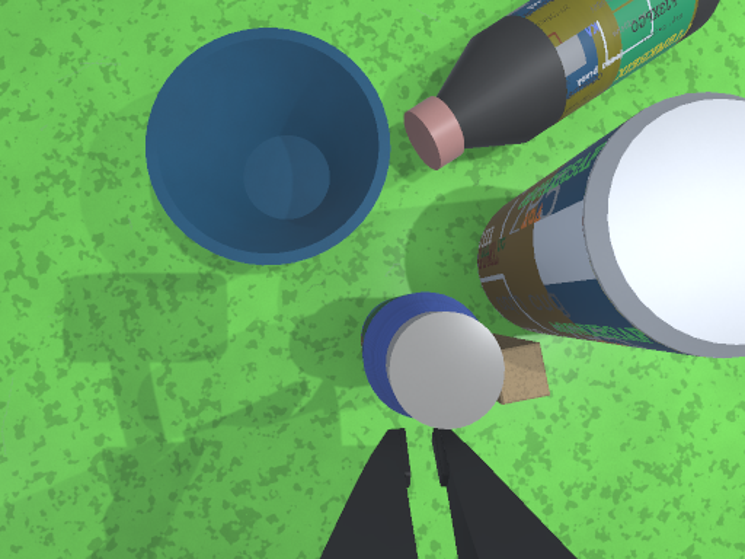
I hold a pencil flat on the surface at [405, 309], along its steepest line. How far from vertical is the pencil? about 20°
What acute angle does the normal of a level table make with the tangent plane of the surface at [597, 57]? about 54°
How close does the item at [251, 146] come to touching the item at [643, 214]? about 0.055 meters
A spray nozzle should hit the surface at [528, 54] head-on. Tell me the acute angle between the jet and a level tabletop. about 89°
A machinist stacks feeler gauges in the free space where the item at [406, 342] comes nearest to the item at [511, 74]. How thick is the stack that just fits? about 0.060 meters
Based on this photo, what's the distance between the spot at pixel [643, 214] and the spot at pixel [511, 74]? about 0.093 meters
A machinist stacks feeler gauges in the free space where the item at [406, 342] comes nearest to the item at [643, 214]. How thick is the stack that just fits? about 0.027 meters
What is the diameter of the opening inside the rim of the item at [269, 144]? about 0.089 meters
